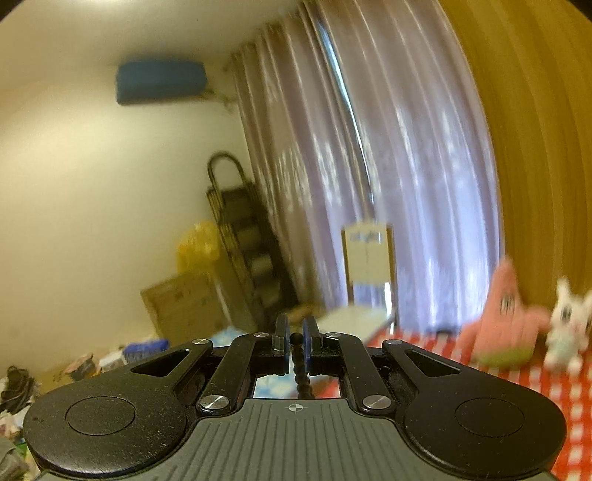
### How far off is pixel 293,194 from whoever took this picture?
Estimated at 6.8 ft.

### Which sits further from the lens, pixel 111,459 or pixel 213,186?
Pixel 213,186 is the more distant one.

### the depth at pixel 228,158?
Depth: 7.5 ft.

